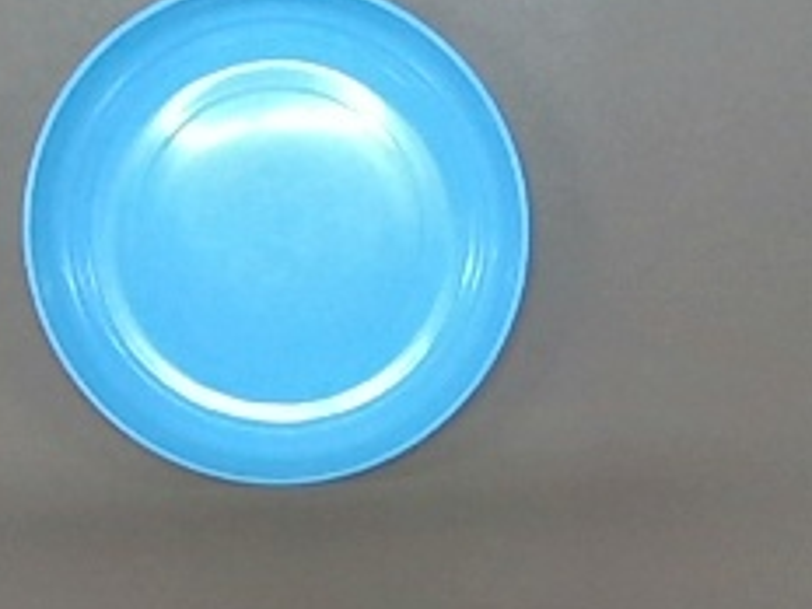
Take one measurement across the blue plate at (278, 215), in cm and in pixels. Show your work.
Actual size ≈ 19.6 cm
Edges: (26, 229), (526, 229)
Apparent size = 526 - 26 = 500 px
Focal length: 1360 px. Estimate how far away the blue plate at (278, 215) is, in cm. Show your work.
Distance = focal length × actual size / apparent size = 1360 × 19.6 / 500 = 53.3 cm
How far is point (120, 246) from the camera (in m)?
0.546
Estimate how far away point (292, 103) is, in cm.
53.8
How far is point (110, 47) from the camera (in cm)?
51.5
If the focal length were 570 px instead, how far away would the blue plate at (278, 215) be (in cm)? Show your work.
Distance = focal length × actual size / apparent size = 570 × 19.6 / 500 = 22.3 cm
